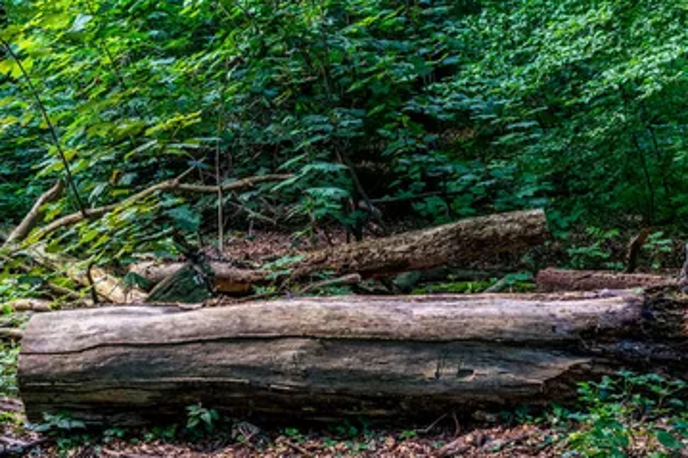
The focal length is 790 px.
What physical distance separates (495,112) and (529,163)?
78 cm

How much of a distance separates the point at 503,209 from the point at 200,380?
439 cm

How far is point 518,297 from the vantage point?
15.7 ft

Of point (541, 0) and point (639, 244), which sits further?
point (541, 0)

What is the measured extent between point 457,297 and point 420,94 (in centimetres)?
436

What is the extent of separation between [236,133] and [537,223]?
9.40ft

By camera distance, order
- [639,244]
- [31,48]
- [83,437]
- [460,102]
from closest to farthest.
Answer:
[83,437], [31,48], [639,244], [460,102]

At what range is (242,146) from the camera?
7.46 m

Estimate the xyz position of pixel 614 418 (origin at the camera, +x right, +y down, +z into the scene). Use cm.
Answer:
(130, 92, 388)

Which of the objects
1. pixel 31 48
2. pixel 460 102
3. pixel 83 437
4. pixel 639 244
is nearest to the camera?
pixel 83 437

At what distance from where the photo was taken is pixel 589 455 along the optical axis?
3.63 m

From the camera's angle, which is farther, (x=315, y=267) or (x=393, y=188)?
(x=393, y=188)

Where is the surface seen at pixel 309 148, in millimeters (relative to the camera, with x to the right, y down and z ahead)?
(-317, -730, 7110)

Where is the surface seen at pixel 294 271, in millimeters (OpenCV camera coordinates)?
(-423, 355, 6600)

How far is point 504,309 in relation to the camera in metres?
4.50

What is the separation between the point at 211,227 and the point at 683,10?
17.8ft

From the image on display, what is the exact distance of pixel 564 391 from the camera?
427cm

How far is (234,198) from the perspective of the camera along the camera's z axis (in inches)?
276

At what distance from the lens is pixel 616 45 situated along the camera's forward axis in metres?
8.22

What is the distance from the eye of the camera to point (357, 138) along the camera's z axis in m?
8.91

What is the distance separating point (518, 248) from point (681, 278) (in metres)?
2.15

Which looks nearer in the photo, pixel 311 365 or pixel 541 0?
pixel 311 365

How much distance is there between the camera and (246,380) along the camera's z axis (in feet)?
14.0
